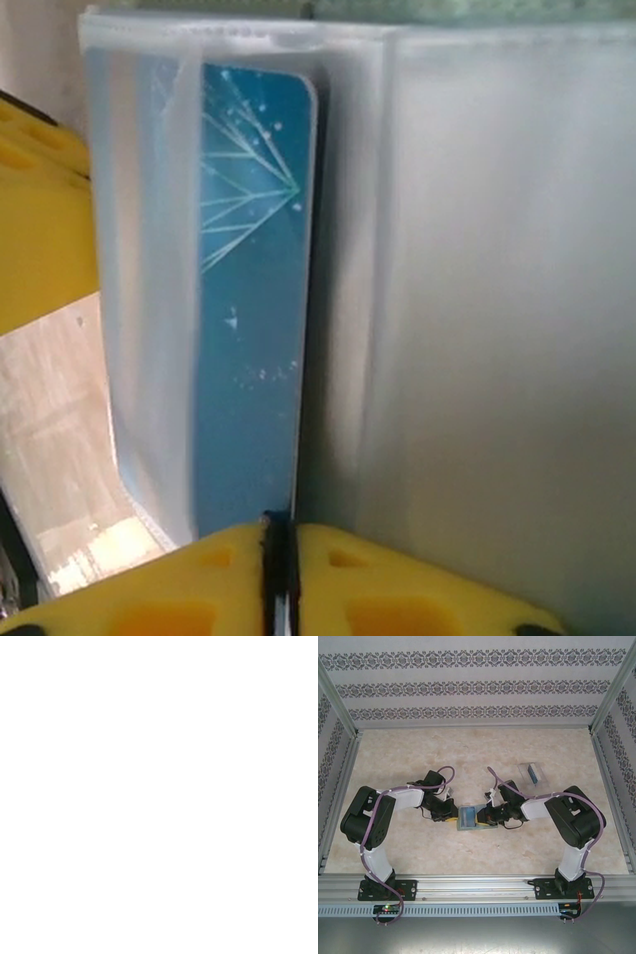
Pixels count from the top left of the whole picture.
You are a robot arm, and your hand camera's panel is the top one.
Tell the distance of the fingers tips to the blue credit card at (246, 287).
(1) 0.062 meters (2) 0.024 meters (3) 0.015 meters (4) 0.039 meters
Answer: (4) 0.039 meters
